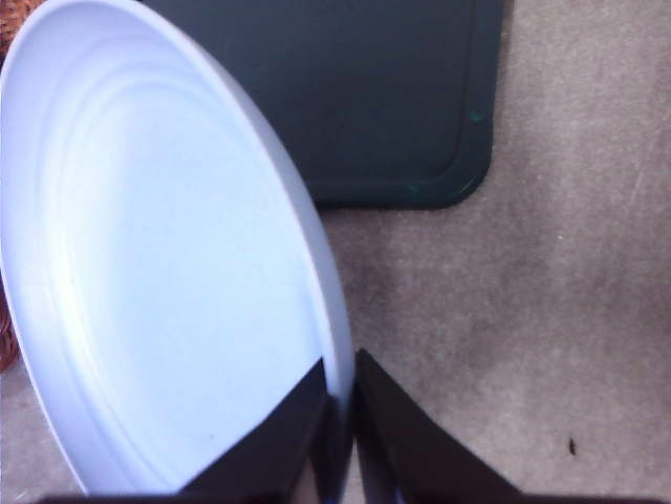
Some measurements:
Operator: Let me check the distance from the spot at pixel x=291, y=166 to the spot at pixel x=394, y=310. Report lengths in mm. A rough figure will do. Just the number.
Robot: 125
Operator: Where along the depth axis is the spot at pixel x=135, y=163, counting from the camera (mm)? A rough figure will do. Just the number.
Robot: 167
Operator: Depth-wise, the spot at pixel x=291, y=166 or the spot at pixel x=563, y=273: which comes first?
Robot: spot at pixel x=291, y=166
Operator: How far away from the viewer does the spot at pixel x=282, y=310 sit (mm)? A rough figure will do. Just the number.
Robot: 133
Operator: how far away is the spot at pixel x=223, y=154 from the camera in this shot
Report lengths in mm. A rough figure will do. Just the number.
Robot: 134
